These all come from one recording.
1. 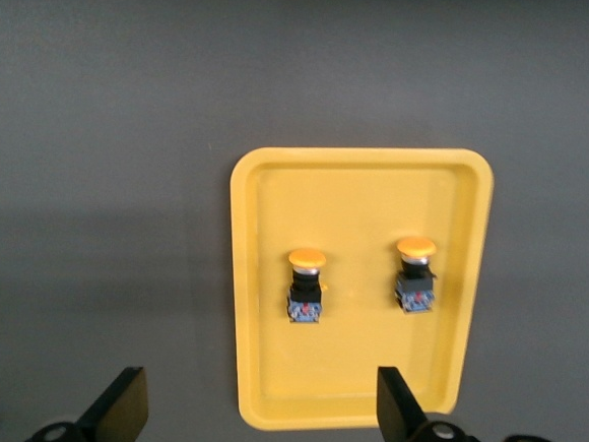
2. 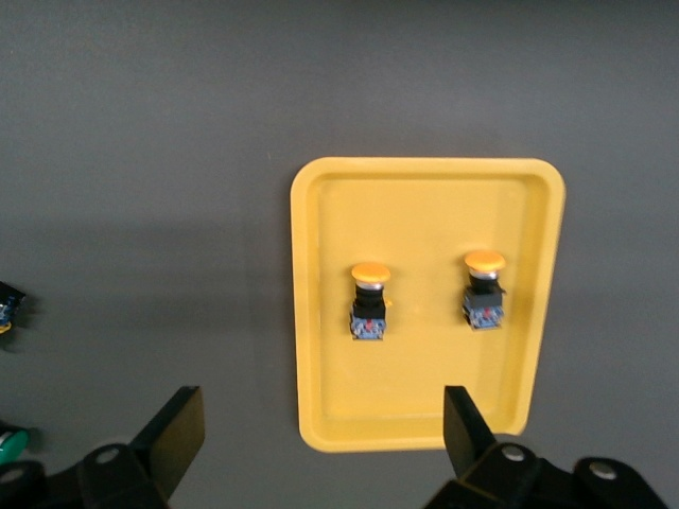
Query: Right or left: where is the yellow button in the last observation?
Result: Right
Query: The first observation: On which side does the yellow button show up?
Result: Right
